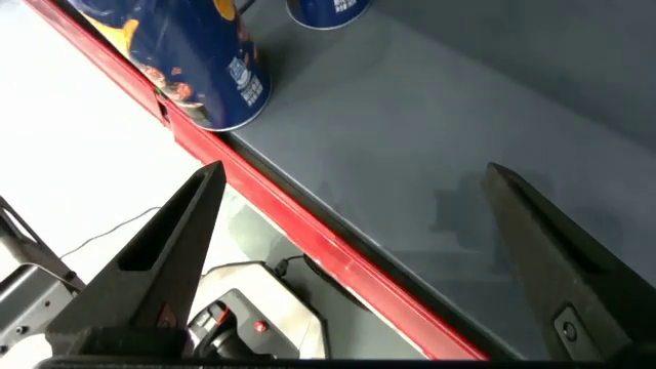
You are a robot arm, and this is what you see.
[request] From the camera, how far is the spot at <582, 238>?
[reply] 8.7cm.
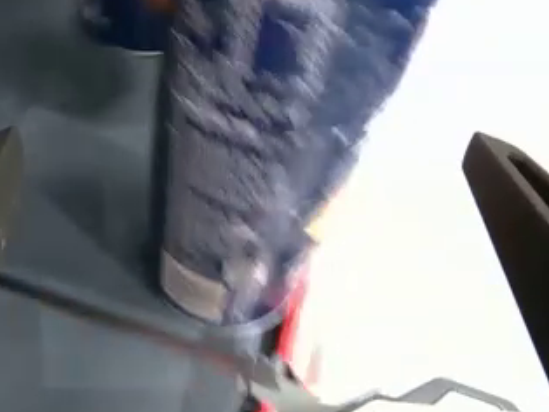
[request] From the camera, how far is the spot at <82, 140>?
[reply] 26.9cm.
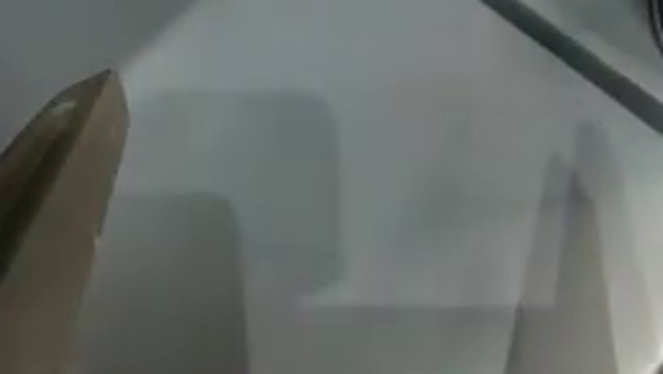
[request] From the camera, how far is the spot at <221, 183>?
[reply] 19.6cm.
